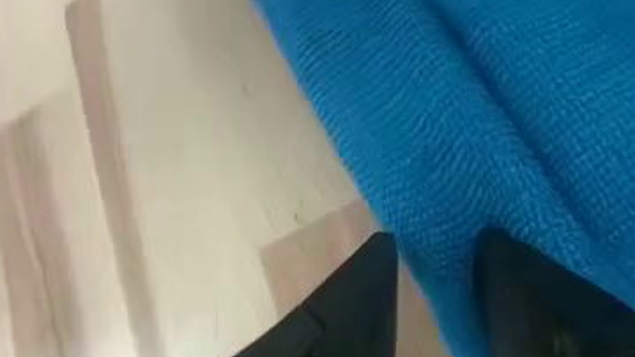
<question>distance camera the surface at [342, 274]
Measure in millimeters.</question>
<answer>85 millimeters.</answer>
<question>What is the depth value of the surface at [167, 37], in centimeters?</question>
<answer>15.8 centimeters.</answer>
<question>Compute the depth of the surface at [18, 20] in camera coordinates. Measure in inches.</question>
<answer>7.5 inches.</answer>
